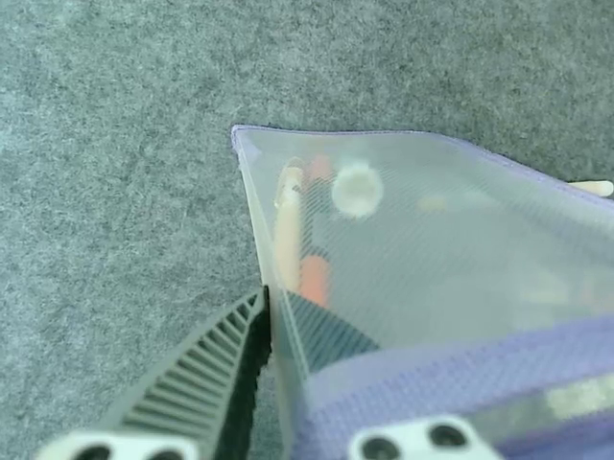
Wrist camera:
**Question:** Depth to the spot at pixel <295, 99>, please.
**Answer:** The spot at pixel <295, 99> sits about 25.8 centimeters away.

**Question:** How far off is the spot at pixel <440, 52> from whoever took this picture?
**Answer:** Somewhere near 27.3 centimeters.

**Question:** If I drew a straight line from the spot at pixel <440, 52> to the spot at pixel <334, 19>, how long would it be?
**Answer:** approx 7.0 centimeters

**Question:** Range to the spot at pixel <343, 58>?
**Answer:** Looks like 26.2 centimeters.

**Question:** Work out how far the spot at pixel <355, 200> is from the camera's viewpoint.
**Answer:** 22.0 centimeters from the camera.

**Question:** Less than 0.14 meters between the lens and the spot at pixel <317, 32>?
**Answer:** No.

